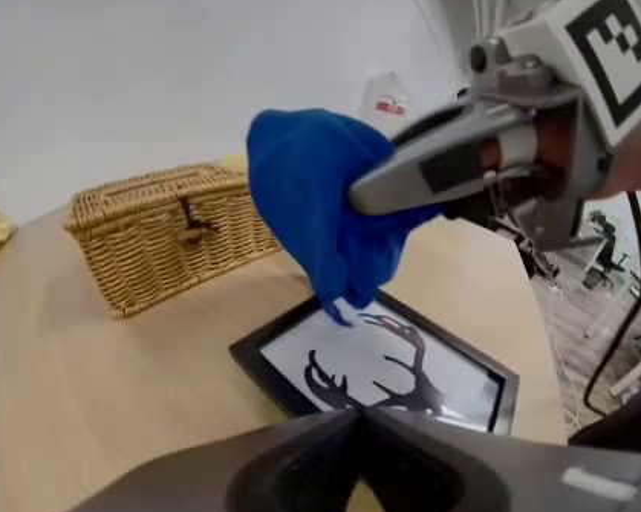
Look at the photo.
- What's the camera's distance to point (439, 110), in cm? Just the number.
= 14.0
- Which is nearer to us in this shot, point (530, 407) or point (318, 447)?
= point (318, 447)
- Of point (387, 164) and point (271, 298), which has the smaller depth?
= point (387, 164)
- Estimate the distance between the camera and point (302, 399). (Unit: cm) Just the number.
= 12.8
- For this image, determine the depth of point (245, 262). (Unit: cm) Just the number.
= 27.2
- Say how far point (245, 262) is from point (271, 298). (Unit: cm) Just the number.
= 7.1
